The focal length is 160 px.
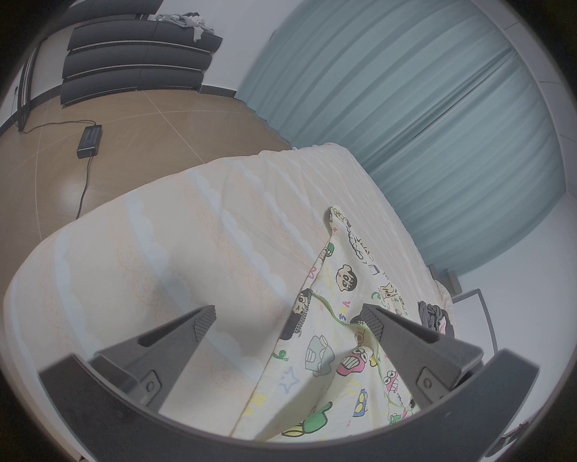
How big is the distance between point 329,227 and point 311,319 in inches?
6.58

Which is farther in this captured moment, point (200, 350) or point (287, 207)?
point (287, 207)

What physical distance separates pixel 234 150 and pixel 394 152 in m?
1.28

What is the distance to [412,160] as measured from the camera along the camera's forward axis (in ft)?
3.38

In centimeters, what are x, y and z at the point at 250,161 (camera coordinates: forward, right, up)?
(23.8, -6.0, 11.3)

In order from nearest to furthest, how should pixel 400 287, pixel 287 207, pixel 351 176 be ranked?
1. pixel 287 207
2. pixel 400 287
3. pixel 351 176

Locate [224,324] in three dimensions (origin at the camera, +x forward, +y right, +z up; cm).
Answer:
(10.6, -4.9, -7.4)

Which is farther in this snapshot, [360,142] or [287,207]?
[360,142]

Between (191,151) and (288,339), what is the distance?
954mm

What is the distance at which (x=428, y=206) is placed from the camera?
1134 millimetres

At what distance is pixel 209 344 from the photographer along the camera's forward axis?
91mm

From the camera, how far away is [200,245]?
0.413ft

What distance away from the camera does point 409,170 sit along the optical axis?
3.540 feet

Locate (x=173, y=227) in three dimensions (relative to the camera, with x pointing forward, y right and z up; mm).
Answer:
(117, -99, 3)

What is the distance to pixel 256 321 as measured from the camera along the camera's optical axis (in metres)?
0.12

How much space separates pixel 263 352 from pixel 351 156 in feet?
3.70

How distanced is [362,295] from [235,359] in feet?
0.65

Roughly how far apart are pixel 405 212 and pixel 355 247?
4.734ft

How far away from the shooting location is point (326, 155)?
1.781ft

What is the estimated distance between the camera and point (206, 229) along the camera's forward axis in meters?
0.14

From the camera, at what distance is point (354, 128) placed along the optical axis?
114.3cm

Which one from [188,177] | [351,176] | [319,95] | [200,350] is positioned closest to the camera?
[200,350]

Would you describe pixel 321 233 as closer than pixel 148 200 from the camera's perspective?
No
